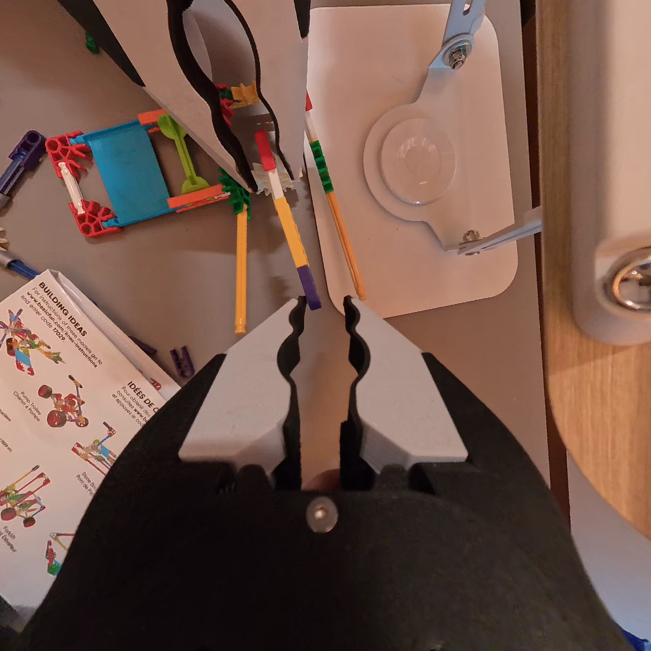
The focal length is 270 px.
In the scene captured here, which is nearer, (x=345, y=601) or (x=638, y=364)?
(x=345, y=601)

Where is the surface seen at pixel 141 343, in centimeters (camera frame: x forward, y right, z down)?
(19.7, -13.2, 1.3)

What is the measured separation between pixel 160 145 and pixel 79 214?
0.232 feet

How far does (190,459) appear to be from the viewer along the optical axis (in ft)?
0.204

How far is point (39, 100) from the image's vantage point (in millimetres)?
176

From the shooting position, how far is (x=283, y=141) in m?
0.137

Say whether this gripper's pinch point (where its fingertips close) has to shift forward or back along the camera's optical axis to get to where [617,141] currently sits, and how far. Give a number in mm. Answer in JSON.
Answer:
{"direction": "back", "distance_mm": 107}

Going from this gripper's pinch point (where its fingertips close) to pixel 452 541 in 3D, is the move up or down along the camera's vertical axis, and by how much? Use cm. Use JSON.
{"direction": "down", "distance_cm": 5.1}

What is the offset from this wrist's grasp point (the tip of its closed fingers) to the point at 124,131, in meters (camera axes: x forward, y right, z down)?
(0.027, -0.133, -0.113)

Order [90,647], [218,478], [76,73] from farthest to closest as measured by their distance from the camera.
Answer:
[76,73], [218,478], [90,647]

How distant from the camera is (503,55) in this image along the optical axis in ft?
0.729

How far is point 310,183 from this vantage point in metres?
0.205

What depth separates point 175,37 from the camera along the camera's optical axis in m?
0.105

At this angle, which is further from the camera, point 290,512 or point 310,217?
point 310,217

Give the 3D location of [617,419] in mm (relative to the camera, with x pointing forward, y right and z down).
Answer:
(68, 73, 23)

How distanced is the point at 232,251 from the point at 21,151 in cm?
13.7

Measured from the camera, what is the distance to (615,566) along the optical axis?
0.288 m

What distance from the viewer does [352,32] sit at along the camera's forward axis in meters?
0.200

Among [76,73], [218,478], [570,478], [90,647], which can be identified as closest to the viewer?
[90,647]

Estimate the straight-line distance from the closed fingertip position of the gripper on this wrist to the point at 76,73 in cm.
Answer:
22.2

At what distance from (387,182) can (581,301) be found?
0.176 m

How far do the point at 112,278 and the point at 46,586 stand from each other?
203mm

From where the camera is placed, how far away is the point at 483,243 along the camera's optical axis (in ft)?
0.512

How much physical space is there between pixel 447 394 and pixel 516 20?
0.326 metres

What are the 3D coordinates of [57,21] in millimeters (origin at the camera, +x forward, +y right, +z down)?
(174, -170, -193)

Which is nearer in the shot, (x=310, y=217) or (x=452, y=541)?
(x=452, y=541)

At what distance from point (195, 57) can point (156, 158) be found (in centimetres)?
7.4
